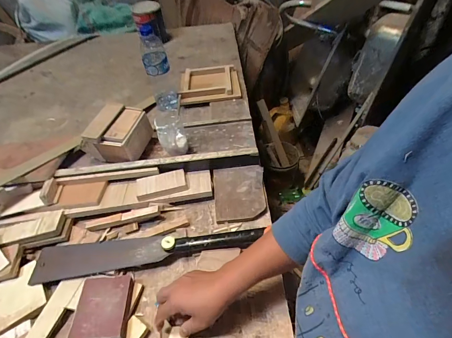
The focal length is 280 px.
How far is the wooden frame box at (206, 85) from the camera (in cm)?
89.5
